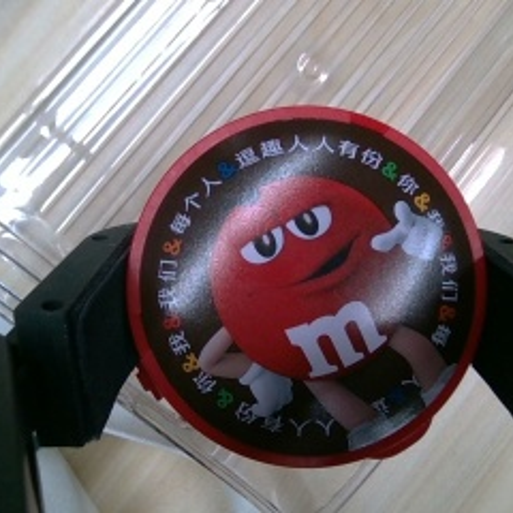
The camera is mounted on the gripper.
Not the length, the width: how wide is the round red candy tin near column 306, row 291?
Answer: 0.065m
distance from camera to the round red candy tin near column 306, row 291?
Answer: 0.084m
